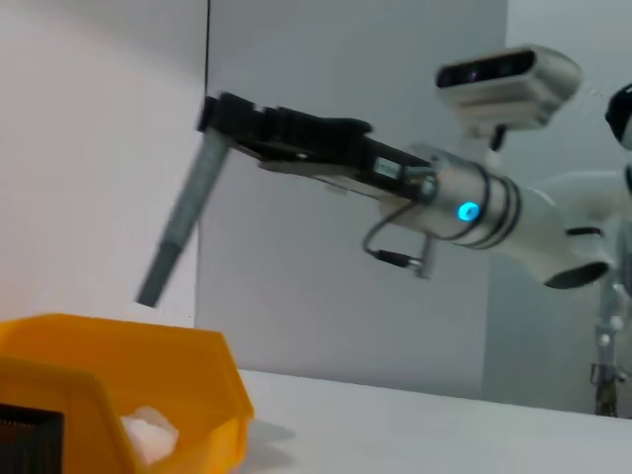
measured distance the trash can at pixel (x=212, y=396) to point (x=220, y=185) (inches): 16.7
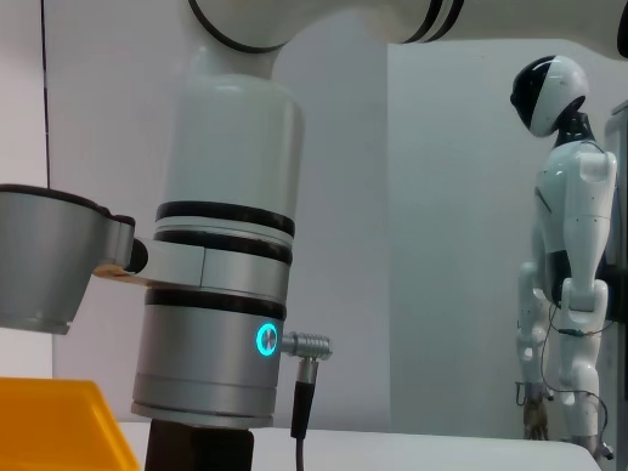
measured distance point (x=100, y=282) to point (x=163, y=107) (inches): 8.6
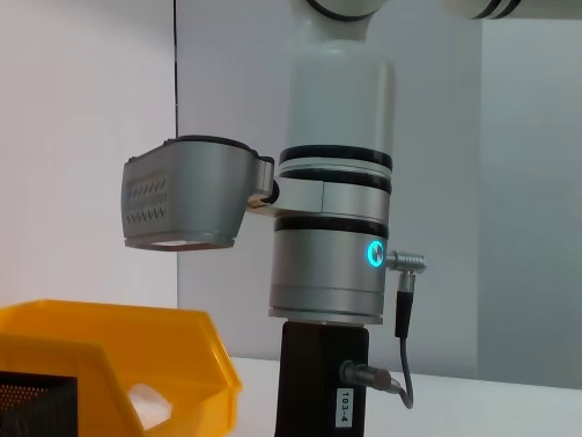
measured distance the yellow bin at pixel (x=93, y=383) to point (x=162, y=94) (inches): 21.0
